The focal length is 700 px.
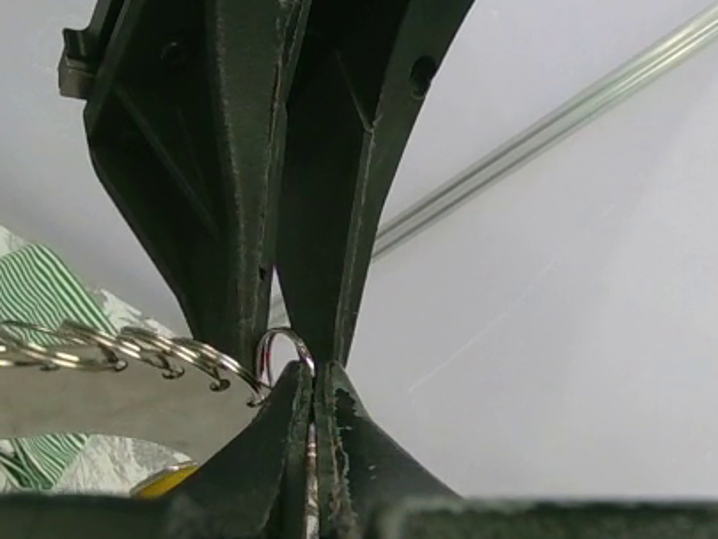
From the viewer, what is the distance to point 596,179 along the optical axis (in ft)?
3.046

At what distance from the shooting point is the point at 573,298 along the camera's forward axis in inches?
34.22

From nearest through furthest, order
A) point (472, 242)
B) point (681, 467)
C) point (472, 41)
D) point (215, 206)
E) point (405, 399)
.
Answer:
point (215, 206)
point (681, 467)
point (472, 41)
point (405, 399)
point (472, 242)

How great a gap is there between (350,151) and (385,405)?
2.595 feet

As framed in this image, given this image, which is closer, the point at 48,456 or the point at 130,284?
the point at 48,456

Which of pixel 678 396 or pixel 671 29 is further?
pixel 671 29

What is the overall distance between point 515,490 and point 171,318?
54.2 cm

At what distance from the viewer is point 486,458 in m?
0.829

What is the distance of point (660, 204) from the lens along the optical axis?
86.9cm

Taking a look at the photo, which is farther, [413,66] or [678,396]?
[678,396]

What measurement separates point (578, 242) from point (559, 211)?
5.5 centimetres

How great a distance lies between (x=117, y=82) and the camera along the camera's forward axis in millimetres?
162

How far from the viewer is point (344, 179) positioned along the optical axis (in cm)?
16.9

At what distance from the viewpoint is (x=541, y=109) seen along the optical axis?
980 millimetres

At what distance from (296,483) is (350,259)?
0.088 m

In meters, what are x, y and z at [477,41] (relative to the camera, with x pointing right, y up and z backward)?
(0.145, 0.279, -0.866)

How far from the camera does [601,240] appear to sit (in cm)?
88.6

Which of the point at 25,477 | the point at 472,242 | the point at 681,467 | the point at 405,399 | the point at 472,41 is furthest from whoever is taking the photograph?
the point at 472,242

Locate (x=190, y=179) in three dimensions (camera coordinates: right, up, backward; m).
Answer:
(-0.040, 0.021, -0.161)

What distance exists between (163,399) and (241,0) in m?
0.085

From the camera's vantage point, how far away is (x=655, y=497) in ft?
2.379

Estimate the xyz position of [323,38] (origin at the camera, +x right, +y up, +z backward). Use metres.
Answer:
(-0.009, 0.058, -0.176)

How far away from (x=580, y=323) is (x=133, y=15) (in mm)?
774
